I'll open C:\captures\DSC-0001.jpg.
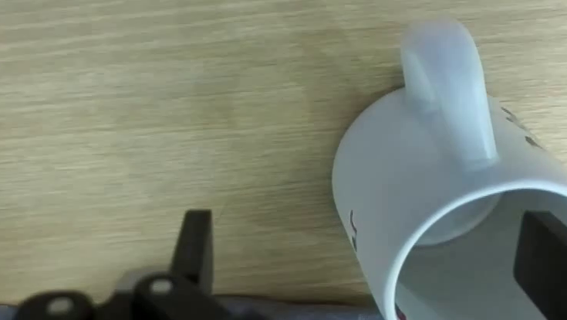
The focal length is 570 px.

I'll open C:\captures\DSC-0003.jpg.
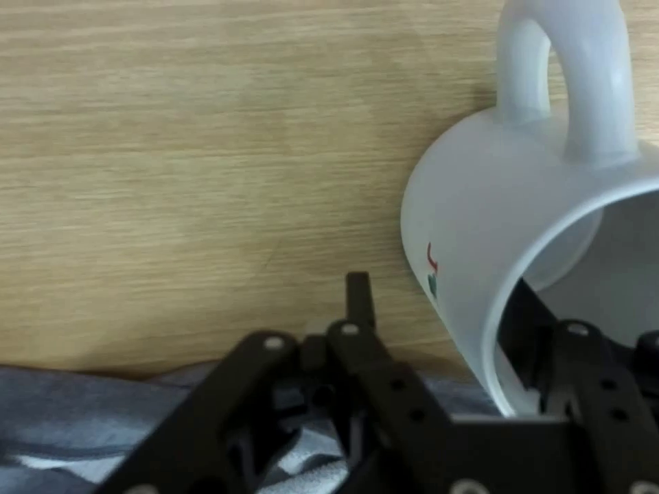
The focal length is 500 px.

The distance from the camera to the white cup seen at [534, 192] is 13.5 cm.
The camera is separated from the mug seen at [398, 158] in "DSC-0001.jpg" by 22.9 cm.
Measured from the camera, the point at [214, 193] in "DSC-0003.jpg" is 22.1 cm away.
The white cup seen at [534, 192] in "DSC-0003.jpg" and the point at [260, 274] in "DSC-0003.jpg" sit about 13.7 cm from each other.
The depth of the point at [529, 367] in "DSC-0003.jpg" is 13.7 cm.
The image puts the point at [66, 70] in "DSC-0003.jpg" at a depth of 19.9 cm.
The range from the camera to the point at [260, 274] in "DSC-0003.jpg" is 23.7 cm.
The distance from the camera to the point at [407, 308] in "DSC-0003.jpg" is 24.7 cm.
